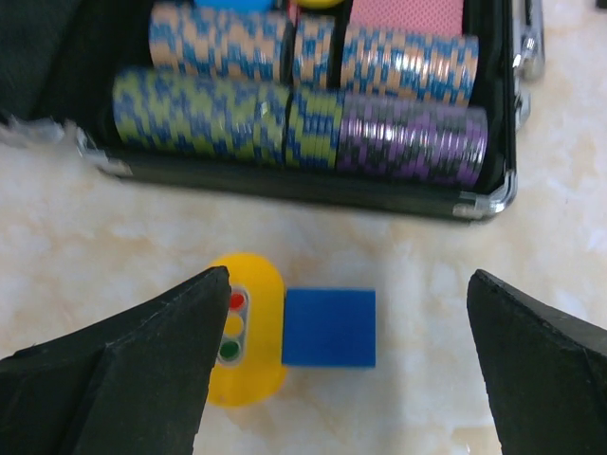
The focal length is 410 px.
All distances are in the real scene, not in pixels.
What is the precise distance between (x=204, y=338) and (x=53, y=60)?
170mm

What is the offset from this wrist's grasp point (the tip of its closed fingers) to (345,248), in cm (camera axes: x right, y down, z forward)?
(0.7, -0.8, 6.5)

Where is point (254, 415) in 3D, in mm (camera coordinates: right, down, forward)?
(-22, 86, 189)

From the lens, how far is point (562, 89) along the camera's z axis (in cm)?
23.8

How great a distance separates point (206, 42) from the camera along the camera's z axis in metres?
0.209

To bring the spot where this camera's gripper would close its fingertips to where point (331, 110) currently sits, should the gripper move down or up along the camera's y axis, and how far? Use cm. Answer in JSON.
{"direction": "up", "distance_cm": 7.3}

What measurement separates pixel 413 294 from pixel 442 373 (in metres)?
0.040

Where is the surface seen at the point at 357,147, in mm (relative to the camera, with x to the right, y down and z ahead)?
(25, -37, 186)

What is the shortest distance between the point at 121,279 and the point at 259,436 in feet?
0.339

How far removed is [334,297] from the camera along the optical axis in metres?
0.173

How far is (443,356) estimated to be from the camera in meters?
0.191

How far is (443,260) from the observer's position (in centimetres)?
20.7

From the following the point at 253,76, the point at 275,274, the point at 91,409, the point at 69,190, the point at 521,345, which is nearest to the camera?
the point at 91,409

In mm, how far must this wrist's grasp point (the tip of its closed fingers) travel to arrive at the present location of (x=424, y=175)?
72

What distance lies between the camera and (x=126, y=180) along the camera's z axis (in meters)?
0.228

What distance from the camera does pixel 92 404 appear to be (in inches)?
2.94

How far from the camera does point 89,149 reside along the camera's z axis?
201 millimetres

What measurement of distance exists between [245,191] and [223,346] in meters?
0.083

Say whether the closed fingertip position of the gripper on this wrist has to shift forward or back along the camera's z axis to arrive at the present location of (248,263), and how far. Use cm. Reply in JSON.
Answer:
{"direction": "forward", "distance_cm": 3.2}

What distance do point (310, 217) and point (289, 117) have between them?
56mm

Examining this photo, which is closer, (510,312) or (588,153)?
(510,312)

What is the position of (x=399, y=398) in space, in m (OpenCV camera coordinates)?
(0.045, 0.080, 0.186)

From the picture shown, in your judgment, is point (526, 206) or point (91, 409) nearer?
point (91, 409)

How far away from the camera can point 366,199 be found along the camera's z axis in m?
0.198

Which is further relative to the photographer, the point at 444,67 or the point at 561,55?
the point at 561,55

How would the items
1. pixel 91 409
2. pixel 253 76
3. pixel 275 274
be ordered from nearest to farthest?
1. pixel 91 409
2. pixel 275 274
3. pixel 253 76

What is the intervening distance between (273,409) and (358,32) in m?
0.186
